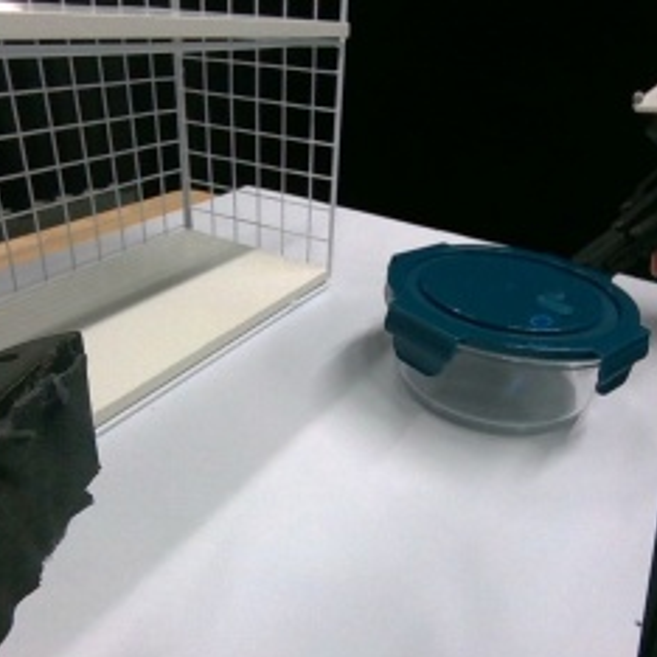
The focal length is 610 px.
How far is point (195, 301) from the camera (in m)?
0.439
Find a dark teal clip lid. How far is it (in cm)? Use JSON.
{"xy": [512, 301], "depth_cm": 35.4}
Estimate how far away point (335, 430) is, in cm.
34.4
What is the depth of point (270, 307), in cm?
44.6
